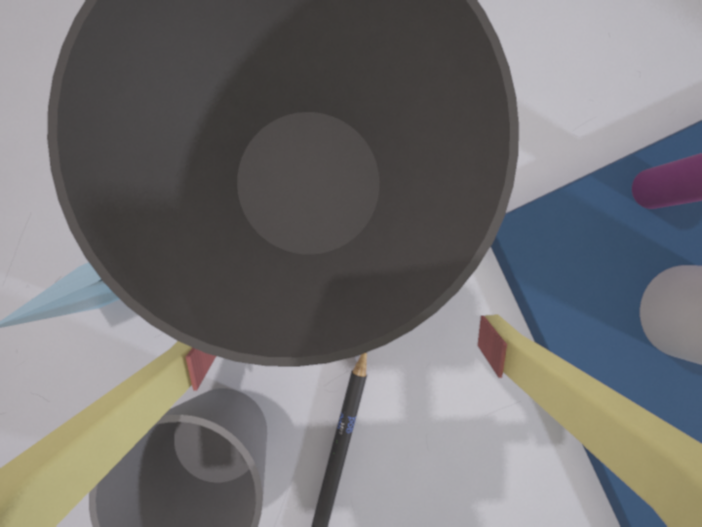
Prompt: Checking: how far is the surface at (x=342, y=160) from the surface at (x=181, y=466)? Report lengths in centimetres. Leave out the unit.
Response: 16.6

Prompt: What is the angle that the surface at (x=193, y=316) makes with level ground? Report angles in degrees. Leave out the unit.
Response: 74

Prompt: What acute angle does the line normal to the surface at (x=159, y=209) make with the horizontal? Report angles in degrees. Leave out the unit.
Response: 26

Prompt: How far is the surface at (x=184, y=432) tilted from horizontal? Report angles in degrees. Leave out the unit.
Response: 0

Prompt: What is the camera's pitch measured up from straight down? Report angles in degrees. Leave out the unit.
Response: 2

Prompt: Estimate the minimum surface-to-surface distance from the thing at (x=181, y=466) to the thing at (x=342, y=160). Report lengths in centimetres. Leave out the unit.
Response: 3.5

